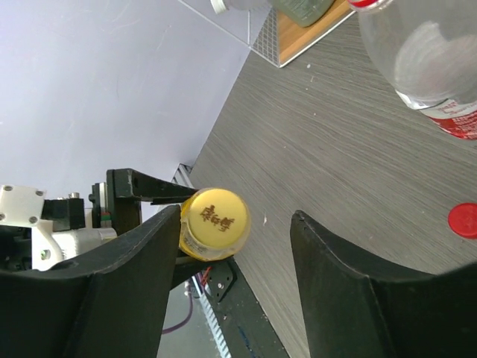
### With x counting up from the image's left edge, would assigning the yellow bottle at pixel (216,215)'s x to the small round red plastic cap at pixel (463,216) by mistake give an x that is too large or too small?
too small

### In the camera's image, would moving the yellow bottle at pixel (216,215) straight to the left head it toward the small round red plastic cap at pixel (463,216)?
no

